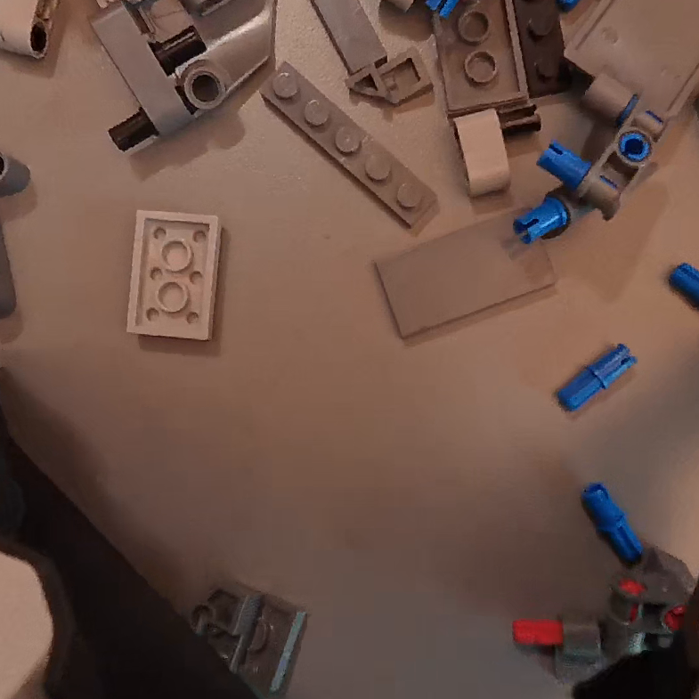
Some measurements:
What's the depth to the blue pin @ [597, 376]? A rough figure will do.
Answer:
Around 13 centimeters.
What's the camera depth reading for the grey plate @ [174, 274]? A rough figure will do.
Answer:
Around 14 centimeters.
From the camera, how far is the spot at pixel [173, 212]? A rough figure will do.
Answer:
Around 15 centimeters.
